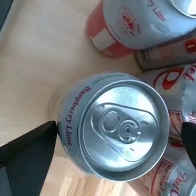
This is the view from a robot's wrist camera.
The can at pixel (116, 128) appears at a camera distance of 9.5 cm.
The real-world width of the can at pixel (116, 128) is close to 6.5 cm.
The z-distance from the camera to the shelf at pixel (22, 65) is 18.2 cm.
